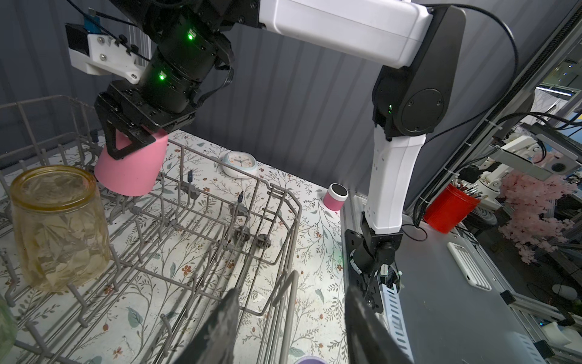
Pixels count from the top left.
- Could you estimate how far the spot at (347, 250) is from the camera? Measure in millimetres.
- around 527 millimeters
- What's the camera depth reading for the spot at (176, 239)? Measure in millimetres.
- around 406 millimeters
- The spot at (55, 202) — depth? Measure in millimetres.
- around 203 millimeters
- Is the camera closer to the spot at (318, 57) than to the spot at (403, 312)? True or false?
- false
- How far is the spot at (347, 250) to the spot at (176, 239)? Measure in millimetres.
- around 398 millimeters
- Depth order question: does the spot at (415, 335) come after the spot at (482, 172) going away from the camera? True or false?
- false
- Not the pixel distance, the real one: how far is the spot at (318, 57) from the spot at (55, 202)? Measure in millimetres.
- around 582 millimeters
